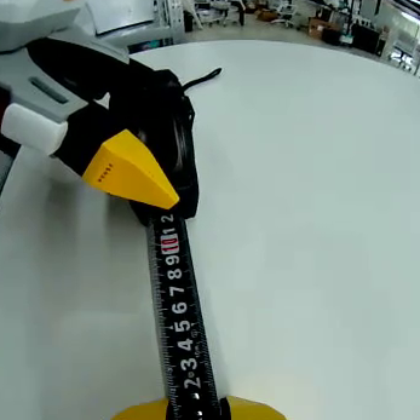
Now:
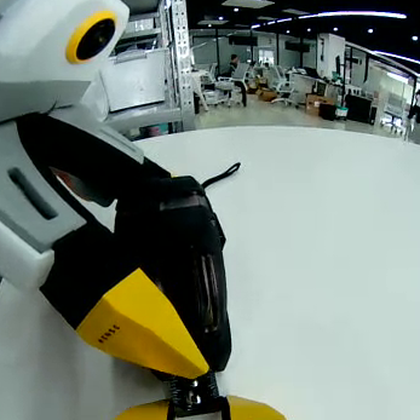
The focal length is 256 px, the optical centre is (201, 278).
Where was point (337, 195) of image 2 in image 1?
[314, 99]
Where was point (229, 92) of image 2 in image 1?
[225, 11]
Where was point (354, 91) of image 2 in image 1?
[362, 22]
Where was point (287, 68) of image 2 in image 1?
out of view
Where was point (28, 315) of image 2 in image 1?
[32, 203]
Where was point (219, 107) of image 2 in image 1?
[214, 25]
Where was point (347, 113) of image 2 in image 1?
[353, 41]
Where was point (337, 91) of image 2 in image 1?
[343, 19]
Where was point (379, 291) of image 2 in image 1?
[344, 175]
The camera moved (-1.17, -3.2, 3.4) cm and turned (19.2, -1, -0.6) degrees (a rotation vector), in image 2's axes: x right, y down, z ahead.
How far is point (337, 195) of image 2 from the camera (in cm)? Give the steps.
Match in image 1: (314, 99)
Lens distortion: too large to triangulate
Depth ≈ 25.0 cm
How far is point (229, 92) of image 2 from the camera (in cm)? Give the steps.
Match in image 1: (225, 11)
Lens distortion: too large to triangulate
Depth ≈ 357.5 cm
